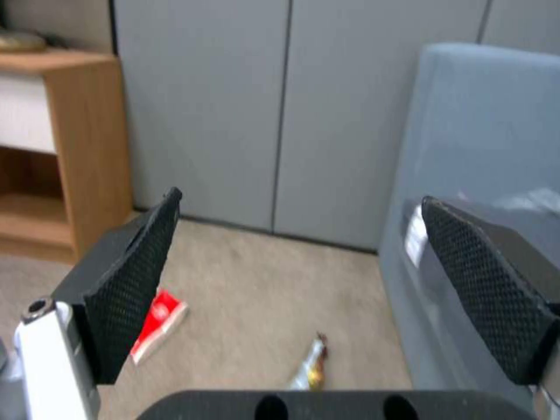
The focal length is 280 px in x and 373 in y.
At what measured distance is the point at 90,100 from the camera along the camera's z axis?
807mm

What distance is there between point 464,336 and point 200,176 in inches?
34.42

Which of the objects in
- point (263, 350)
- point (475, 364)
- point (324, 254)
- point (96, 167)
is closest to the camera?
point (475, 364)

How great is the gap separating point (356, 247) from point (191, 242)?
1.984ft

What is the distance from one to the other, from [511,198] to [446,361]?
44.3cm

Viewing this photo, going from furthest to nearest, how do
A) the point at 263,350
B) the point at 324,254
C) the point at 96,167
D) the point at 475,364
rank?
the point at 324,254 > the point at 96,167 > the point at 263,350 > the point at 475,364

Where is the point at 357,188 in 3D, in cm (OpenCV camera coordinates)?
(26.9, -6.1, 99.6)

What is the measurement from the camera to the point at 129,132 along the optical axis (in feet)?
3.324

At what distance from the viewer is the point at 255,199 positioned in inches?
41.41

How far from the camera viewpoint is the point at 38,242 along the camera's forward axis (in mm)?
817

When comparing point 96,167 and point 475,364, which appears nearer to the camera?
point 475,364

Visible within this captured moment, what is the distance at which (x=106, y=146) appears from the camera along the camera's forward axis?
2.953ft

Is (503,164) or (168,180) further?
(168,180)

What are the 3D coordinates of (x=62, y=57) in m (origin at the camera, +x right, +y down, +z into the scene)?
(-0.625, -0.332, 0.803)

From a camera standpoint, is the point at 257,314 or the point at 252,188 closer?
the point at 257,314

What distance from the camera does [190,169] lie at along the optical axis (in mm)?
1037

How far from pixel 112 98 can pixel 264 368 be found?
784 millimetres

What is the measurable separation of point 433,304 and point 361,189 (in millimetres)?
508

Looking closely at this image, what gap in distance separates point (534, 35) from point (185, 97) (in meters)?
1.067

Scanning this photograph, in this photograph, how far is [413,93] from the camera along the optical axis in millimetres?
846

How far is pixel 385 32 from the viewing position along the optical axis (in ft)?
2.750

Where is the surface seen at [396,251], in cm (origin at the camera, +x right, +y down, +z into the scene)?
(34.9, 9.1, 85.2)

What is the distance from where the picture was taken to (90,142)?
0.825 m
